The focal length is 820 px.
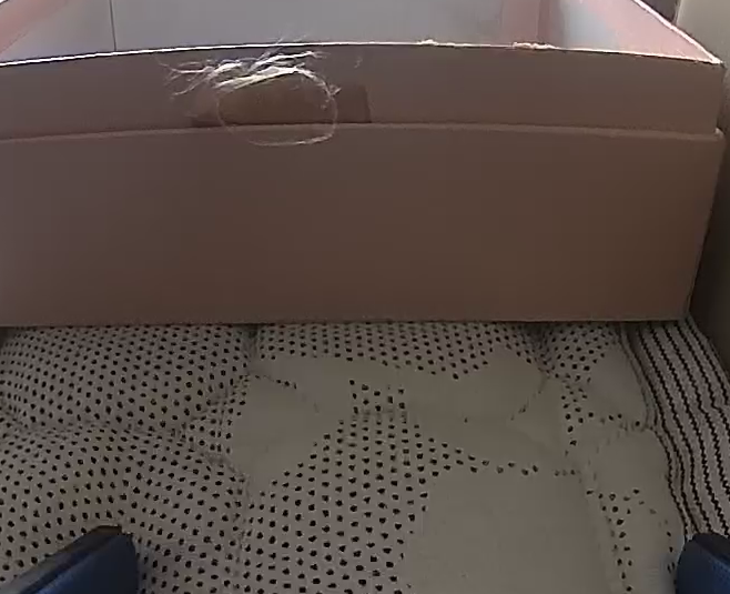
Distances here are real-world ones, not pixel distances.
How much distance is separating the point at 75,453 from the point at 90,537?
0.04 metres

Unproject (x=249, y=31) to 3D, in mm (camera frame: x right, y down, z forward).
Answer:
(-51, -116, 348)

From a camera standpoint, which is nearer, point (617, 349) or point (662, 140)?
point (662, 140)

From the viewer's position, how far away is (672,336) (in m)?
0.20

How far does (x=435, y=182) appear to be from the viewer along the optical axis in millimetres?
184

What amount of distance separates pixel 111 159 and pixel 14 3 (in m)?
0.11

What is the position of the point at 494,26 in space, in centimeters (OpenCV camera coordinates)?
(5.6, -12.1, 35.3)

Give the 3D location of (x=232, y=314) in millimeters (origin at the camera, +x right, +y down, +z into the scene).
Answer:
(-33, 4, 203)

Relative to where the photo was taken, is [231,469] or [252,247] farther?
[252,247]

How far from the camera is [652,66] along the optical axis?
0.17m

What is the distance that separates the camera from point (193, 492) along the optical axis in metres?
0.16

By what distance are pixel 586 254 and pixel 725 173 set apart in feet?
0.14

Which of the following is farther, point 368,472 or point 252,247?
point 252,247

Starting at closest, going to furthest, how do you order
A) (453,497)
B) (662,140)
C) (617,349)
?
(453,497) → (662,140) → (617,349)

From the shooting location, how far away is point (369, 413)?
178 mm

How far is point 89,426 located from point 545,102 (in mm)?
123

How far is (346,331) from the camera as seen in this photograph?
203mm

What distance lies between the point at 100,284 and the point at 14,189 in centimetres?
3.2

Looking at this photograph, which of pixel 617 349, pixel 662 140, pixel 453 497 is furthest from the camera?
pixel 617 349

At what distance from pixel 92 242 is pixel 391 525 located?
98 millimetres

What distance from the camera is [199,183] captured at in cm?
18.4

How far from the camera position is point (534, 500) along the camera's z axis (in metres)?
0.16

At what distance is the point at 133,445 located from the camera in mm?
171
